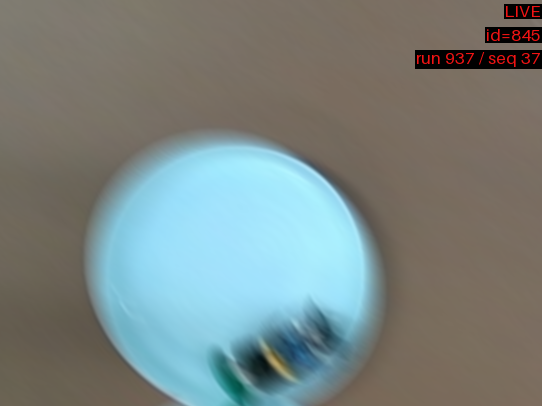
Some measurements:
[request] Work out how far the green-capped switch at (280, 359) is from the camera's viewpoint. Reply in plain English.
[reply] The green-capped switch at (280, 359) sits 523 mm from the camera.
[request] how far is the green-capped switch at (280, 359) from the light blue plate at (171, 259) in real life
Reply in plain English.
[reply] Straight-line distance, the light blue plate at (171, 259) to the green-capped switch at (280, 359): 103 mm.
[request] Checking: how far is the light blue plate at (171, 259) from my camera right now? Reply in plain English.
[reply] From where the picture was taken, the light blue plate at (171, 259) is about 566 mm away.
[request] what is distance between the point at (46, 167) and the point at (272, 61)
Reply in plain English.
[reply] The point at (46, 167) and the point at (272, 61) sit about 167 mm from each other.
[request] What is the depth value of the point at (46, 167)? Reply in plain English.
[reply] By my estimate, the point at (46, 167) is 578 mm from the camera.
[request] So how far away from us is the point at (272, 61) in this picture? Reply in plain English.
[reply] Relative to the camera, the point at (272, 61) sits at a depth of 538 mm.
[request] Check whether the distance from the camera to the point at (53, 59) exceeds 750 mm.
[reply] no
